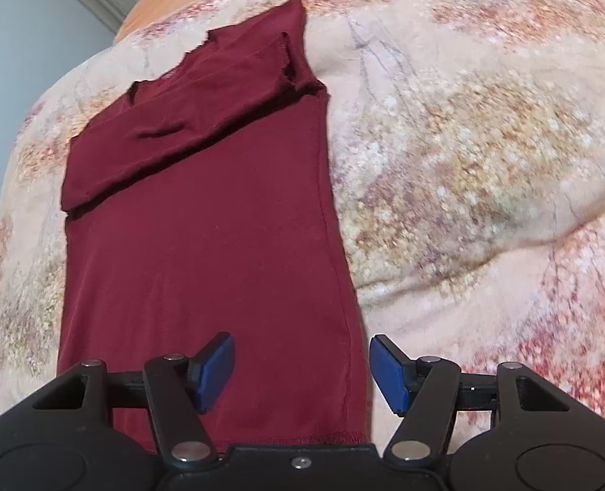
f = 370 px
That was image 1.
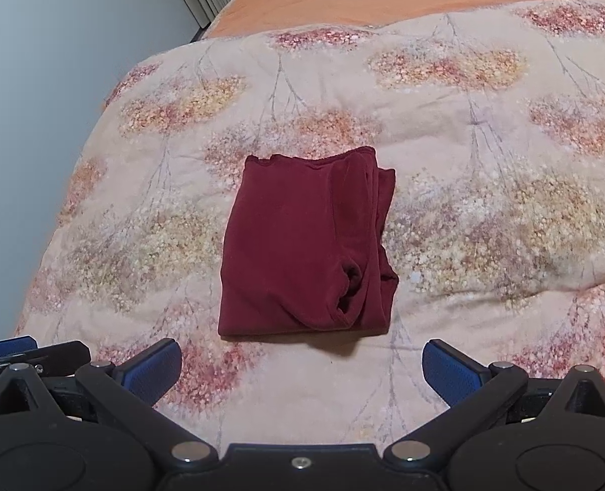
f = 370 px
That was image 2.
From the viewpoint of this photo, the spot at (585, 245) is 36.0 centimetres away.
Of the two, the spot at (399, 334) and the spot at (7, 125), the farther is the spot at (7, 125).
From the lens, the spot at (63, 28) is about 131.9 centimetres away.
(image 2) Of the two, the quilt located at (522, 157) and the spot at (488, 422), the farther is the quilt located at (522, 157).
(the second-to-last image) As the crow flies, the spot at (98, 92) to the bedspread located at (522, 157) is 67.7 centimetres.
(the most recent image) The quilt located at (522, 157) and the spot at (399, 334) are 29.5 centimetres apart.
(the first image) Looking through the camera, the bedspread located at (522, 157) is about 25.0 centimetres away.
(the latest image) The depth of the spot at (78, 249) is 61.8 centimetres.
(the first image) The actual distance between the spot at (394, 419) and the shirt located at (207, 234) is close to 24.0 centimetres.
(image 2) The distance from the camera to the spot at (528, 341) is 35.1 centimetres.
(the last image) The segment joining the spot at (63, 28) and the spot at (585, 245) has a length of 207.6 centimetres.
